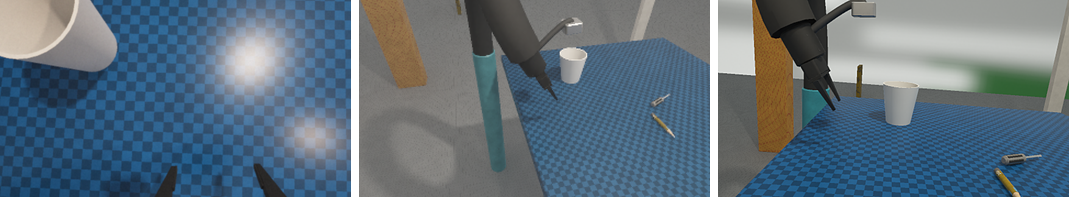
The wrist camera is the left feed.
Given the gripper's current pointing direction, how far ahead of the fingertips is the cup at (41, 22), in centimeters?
Approx. 10.0 centimeters.
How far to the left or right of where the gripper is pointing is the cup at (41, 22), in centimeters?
Maybe 18.0 centimeters to the left.
